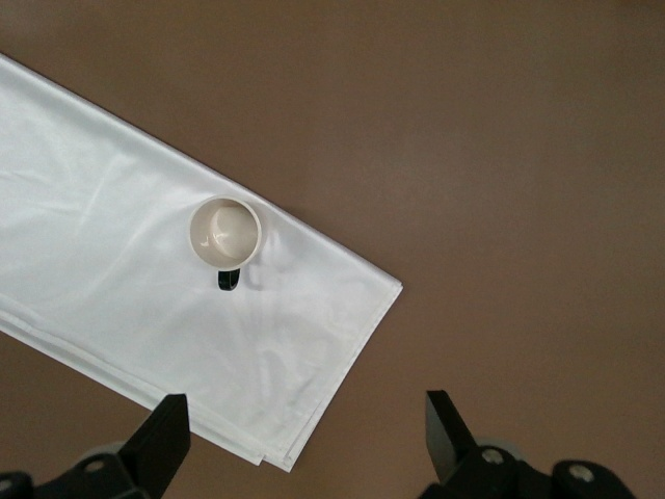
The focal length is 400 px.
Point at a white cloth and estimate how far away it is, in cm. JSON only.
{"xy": [107, 290], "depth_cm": 59.0}
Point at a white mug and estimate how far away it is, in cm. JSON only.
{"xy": [224, 226], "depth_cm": 58.6}
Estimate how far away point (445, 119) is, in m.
0.58
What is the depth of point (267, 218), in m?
0.58
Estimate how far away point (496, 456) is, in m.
0.10
